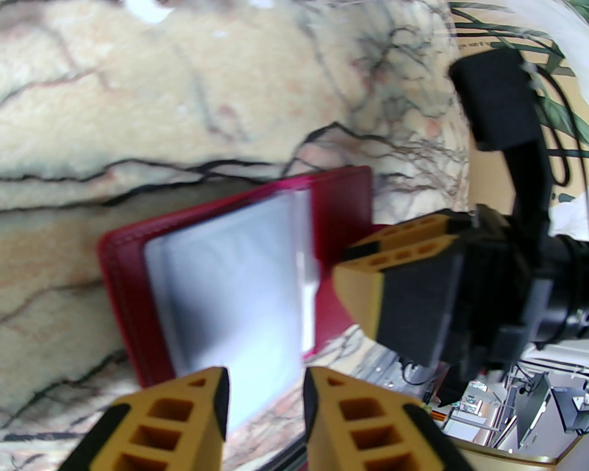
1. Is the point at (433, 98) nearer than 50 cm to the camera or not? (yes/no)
yes
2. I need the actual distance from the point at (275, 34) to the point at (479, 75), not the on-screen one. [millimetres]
89
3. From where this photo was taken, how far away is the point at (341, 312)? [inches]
7.0
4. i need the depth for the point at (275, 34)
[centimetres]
11.6
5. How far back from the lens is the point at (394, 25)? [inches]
7.9
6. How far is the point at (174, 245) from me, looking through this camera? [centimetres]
8.4
